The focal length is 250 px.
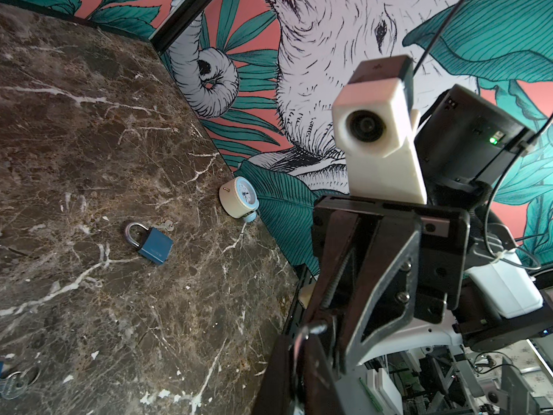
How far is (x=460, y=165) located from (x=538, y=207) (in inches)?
24.89

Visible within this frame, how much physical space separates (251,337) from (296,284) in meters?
0.247

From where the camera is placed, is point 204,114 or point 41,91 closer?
point 41,91

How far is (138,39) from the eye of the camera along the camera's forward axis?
623 millimetres

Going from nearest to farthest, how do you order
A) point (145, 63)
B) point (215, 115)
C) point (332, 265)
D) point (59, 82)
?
point (332, 265), point (59, 82), point (145, 63), point (215, 115)

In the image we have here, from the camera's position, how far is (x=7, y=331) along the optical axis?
0.264 m

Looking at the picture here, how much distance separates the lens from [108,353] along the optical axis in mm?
320

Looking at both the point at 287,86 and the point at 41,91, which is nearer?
the point at 41,91

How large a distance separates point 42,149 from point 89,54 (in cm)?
22.9

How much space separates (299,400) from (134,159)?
484 millimetres

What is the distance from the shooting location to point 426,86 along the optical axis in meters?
0.562

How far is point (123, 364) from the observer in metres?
0.327

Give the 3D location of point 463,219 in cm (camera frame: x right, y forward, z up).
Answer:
(11.1, 14.2, -0.7)

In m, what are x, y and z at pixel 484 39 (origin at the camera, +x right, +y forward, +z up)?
(0.442, 0.500, 0.333)

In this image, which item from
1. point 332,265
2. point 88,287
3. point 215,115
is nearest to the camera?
point 332,265

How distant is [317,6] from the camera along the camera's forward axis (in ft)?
1.907

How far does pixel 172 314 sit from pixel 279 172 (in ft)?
1.495

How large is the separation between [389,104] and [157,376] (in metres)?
0.403

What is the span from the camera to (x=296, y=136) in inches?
27.43

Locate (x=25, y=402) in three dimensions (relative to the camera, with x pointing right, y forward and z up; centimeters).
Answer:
(-22.8, 25.5, -16.7)

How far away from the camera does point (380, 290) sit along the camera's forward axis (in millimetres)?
126

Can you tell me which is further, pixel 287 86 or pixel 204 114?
pixel 204 114

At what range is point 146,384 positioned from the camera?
33.7 centimetres
